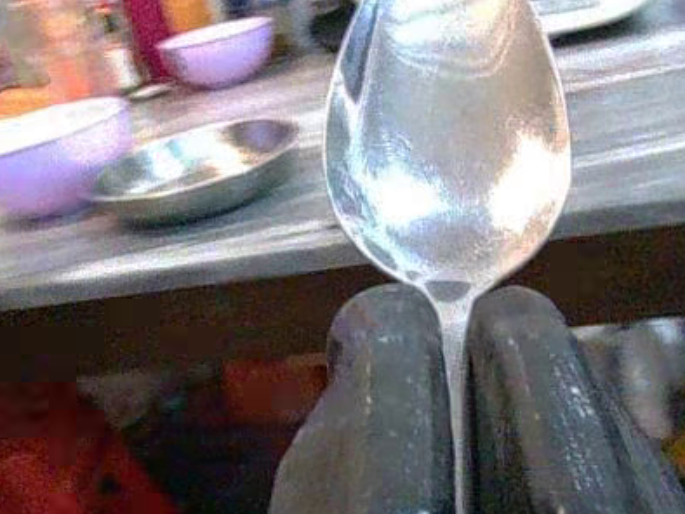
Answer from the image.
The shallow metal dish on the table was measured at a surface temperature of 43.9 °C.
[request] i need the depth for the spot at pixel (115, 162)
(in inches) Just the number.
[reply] 21
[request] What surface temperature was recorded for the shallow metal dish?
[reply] 43.9 °C
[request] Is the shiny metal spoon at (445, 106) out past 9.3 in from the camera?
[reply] No
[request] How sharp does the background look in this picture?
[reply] Blurry and grainy
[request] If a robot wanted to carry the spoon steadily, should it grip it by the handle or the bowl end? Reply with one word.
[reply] Handle
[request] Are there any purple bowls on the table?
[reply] Yes, light purple ones
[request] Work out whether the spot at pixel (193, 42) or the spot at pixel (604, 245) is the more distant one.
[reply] spot at pixel (193, 42)
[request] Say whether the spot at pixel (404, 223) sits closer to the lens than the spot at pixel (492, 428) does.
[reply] No
